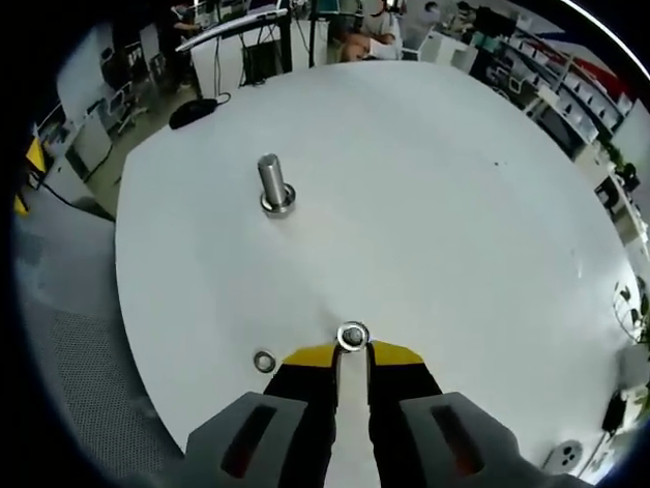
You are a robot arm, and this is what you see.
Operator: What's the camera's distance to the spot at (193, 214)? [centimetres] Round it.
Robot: 22 centimeters
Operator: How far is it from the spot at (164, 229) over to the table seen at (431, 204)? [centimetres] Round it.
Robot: 32 centimeters
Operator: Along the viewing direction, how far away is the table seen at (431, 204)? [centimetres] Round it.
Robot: 23 centimeters
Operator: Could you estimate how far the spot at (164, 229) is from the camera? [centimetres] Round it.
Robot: 21 centimeters
